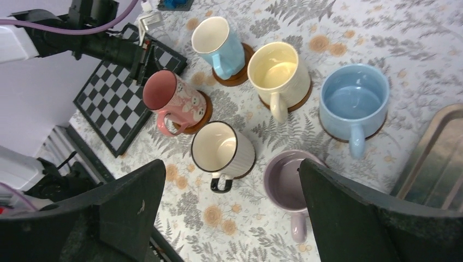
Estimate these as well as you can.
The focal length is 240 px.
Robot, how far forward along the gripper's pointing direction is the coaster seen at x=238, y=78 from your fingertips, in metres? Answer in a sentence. The approach depth from the fingertips to the coaster seen at x=238, y=78 is about 0.351 metres.
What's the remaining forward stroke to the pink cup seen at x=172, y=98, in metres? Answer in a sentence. The forward offset of the pink cup seen at x=172, y=98 from the gripper's fingertips along the tool axis is 0.249 metres.
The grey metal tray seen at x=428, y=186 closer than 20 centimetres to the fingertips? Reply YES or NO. NO
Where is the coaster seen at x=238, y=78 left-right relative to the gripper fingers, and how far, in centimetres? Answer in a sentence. With respect to the gripper tips, the lateral displacement of the coaster seen at x=238, y=78 is 1.2 centimetres right.
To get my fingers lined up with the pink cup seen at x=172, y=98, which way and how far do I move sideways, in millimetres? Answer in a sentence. In the left-right direction, the pink cup seen at x=172, y=98 is displaced from the claw by 112 millimetres left.
